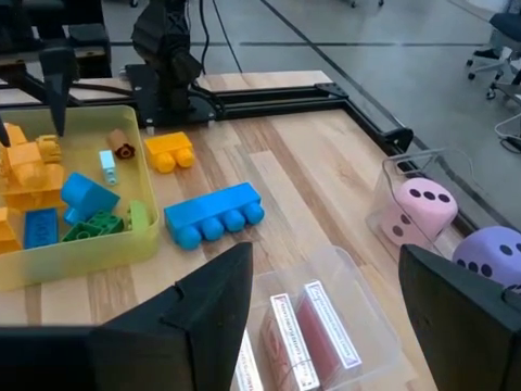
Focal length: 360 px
Measured across, the blue block at [218, 212] comes to 6 centimetres.
The actual length of the blue block at [218, 212] is close to 13 centimetres.
